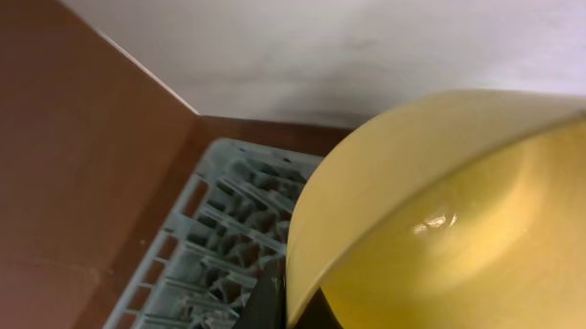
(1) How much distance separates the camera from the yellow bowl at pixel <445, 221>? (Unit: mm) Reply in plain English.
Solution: The estimated depth of the yellow bowl at pixel <445, 221> from the camera is 135 millimetres.
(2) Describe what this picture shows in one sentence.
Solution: A shiny yellow, curved, bowl-like object fills the right side up close, with a grey slotted rack on a brown surface and a blurry whitish area behind it.
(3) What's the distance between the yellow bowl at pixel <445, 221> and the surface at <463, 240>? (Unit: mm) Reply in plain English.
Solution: The yellow bowl at pixel <445, 221> and the surface at <463, 240> are 12 millimetres apart.
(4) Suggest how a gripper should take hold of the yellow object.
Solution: Pinch it by the rim.
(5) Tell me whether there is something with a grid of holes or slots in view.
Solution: Yes, there is a grey rack with rows of slots.
